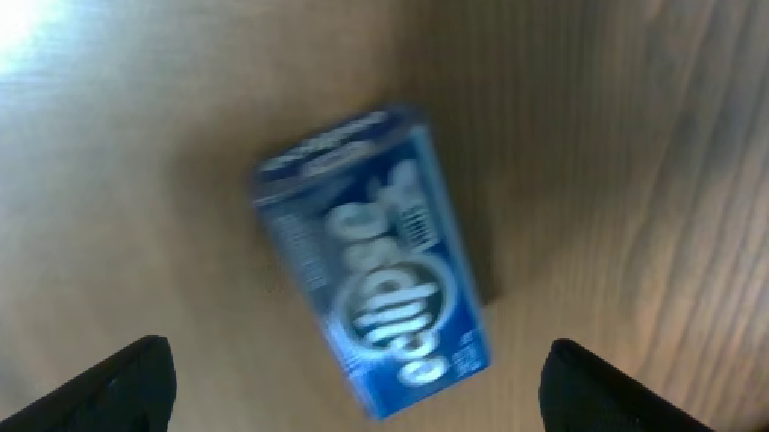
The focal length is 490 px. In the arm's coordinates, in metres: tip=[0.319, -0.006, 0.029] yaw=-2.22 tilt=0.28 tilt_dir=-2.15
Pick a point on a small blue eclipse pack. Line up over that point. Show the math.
Small blue eclipse pack: at (352, 194)
Going straight down, the gripper lands at: (326, 304)
Offset right in the picture: about 0.006 m
Offset up in the picture: about 0.027 m
Picture right, in the arm's axes = (cos(yaw), sin(yaw)) = (cos(-2.22), sin(-2.22)) = (-0.605, -0.797)
Picture up, in the arm's axes = (-sin(yaw), cos(yaw)) = (0.797, -0.605)
Move = offset right * picture right + offset up * picture up = 0.006 * (-0.605, -0.797) + 0.027 * (0.797, -0.605) = (0.018, -0.021) m
Goal = tip + move = (0.319, -0.006) + (0.018, -0.021) = (0.337, -0.027) m
Length of the move = sqrt(0.018^2 + (-0.021)^2) = 0.028 m
Lined up to begin with (within 0.02 m)? 0.028 >= 0.02, so no
